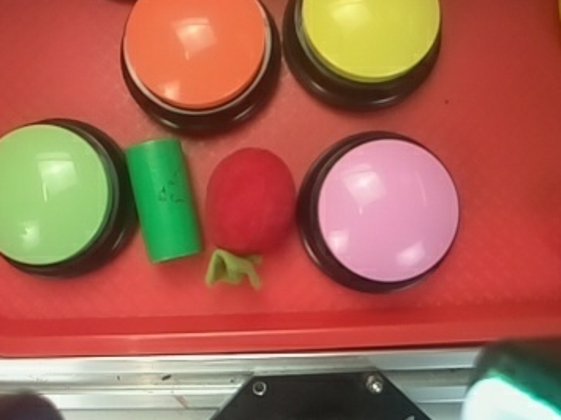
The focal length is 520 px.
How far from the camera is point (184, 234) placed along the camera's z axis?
259 millimetres

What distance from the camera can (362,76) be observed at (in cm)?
26.6

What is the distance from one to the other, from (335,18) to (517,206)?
0.147m

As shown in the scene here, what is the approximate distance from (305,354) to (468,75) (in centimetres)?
18.5

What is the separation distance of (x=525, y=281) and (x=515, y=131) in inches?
3.42

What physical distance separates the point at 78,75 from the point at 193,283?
0.133 metres

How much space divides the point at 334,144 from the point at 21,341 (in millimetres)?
196

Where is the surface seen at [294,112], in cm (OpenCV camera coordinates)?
(0.8, -5.5, 29.8)

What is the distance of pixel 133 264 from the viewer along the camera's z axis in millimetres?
278

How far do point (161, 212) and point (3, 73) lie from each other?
128mm

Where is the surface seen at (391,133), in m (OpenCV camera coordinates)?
(0.060, -0.042, 0.287)

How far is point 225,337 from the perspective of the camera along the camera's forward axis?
265 millimetres

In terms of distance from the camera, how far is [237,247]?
0.835ft

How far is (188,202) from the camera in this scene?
0.866 feet

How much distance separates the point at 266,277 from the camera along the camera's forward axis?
0.926ft

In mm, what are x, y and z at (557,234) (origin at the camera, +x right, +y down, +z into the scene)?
(160, 14, 298)

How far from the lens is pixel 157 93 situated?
0.851 feet

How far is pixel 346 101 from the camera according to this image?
287mm
